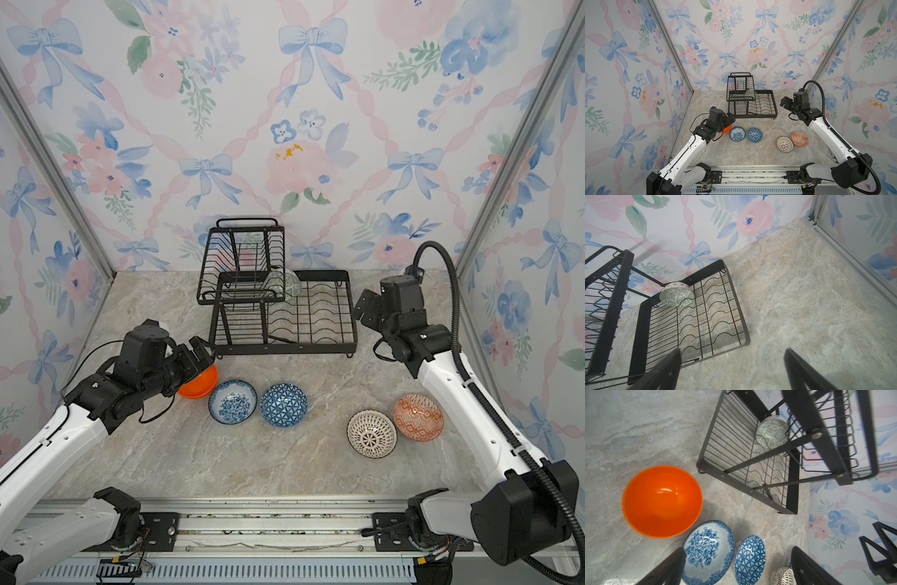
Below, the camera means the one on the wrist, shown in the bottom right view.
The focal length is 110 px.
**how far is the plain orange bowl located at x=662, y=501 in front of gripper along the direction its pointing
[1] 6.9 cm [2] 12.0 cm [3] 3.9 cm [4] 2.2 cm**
2

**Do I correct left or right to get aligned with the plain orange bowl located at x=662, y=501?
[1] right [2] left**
2

